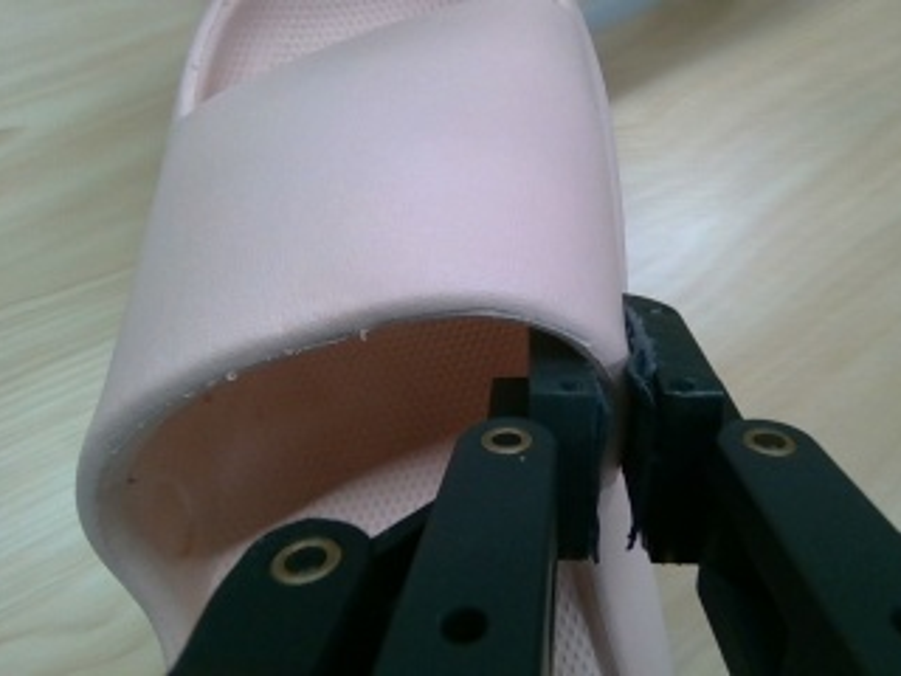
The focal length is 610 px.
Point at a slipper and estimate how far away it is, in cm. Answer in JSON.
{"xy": [387, 223], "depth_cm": 7.9}
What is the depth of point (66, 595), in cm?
16.9
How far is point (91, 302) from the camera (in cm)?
19.2
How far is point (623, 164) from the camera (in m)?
0.238
